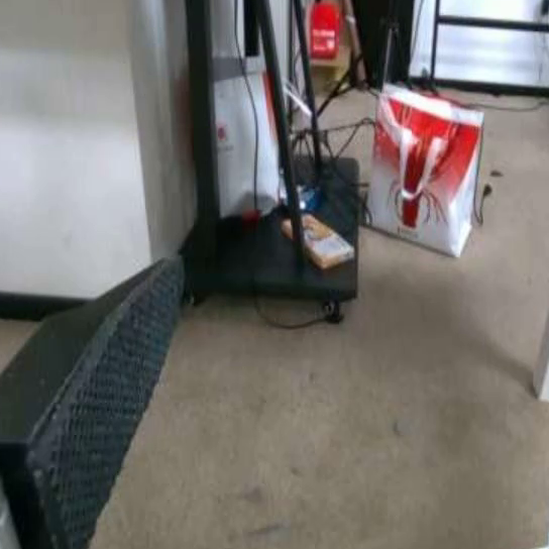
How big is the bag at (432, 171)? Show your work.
Physical span: about 28.9 cm
Endpoints: (372, 165), (476, 177)
Span in pixels = sqrt((476 - 372)^2 + (177 - 165)^2) = 105 px
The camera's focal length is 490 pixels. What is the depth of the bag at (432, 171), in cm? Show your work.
Distance = focal length * physical span / span in pixels = 490 * 28.9 / 105 = 134.9 cm
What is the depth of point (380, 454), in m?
0.837
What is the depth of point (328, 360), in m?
1.009
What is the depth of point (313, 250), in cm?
113.3
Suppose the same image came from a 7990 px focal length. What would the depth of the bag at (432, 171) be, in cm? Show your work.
Distance = focal length * physical span / span in pixels = 7990 * 28.9 / 105 = 2199.2 cm
